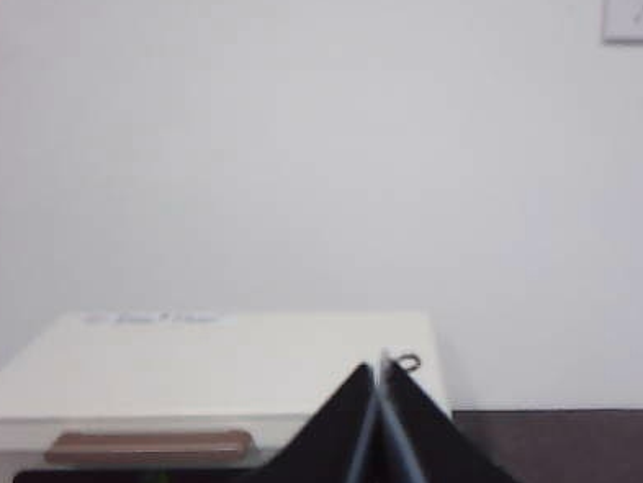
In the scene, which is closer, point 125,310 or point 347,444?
point 347,444

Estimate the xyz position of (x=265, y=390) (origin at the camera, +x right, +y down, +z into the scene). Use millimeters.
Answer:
(-42, 114, 568)

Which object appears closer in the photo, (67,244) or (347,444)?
(347,444)

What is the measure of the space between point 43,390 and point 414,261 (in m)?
0.452

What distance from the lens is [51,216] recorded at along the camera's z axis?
90.1 centimetres

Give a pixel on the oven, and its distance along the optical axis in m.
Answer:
(223, 347), 0.652 m

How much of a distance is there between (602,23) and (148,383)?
0.599 m

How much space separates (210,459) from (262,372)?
99 millimetres

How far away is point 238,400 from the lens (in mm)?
554

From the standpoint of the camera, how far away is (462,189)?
0.855 meters

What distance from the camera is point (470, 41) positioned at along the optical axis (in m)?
0.806

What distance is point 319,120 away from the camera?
0.845 m

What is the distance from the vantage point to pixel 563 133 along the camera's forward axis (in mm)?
826

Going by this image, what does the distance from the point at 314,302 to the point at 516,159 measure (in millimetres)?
297

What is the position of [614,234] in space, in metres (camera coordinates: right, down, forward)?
(0.348, -0.008, 0.855)

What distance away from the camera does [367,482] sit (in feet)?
0.369

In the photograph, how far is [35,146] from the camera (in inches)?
34.56

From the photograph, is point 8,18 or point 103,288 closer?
point 8,18
